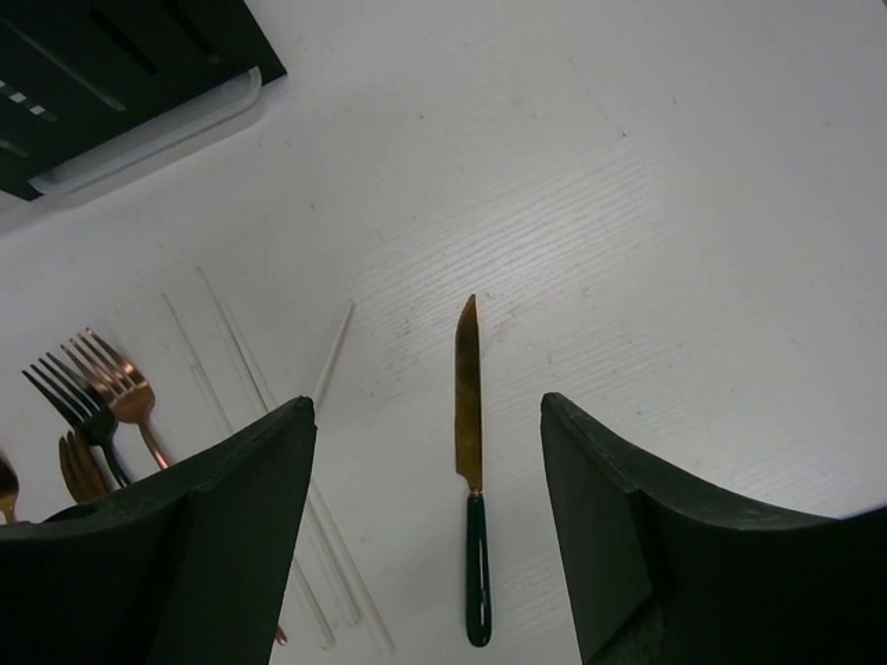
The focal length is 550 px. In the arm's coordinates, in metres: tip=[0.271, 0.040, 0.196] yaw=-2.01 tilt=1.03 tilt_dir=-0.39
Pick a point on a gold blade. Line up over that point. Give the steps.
Gold blade: pixel (469, 430)
Spot straight below the gripper: (463, 414)
Offset right in the picture ≈ 0.003 m
Offset up in the picture ≈ -0.009 m
Picture right, in the arm's axes = (cos(yaw), sin(yaw)) = (cos(-2.01), sin(-2.01)) = (-0.425, -0.905)
Picture up, in the arm's axes = (-sin(yaw), cos(yaw)) = (0.905, -0.425)
Move = offset right × picture right + offset up × picture up = 0.003 × (-0.425, -0.905) + (-0.009) × (0.905, -0.425) = (-0.009, 0.001) m
New position = tip + move = (0.271, 0.040) + (-0.009, 0.001) = (0.262, 0.041) m
Distance to move = √((-0.009)² + 0.001²) = 0.009 m
Lined up before moving (within 0.02 m)? 0.009 < 0.02, so yes
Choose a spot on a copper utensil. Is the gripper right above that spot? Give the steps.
Copper utensil: pixel (112, 373)
Spot straight below the gripper: (463, 414)
Offset right in the picture ≈ -0.213 m
Offset up in the picture ≈ 0.027 m
Picture right, in the arm's axes = (cos(yaw), sin(yaw)) = (cos(-2.01), sin(-2.01)) = (-0.425, -0.905)
Picture up, in the arm's axes = (-sin(yaw), cos(yaw)) = (0.905, -0.425)
Move = offset right × picture right + offset up × picture up = -0.213 × (-0.425, -0.905) + 0.027 × (0.905, -0.425) = (0.115, 0.181) m
New position = tip + move = (0.271, 0.040) + (0.115, 0.181) = (0.386, 0.221) m
Distance to move = √(0.115² + 0.181²) = 0.214 m
Lined up (within 0.02 m)? 0.214 ≥ 0.02, so no
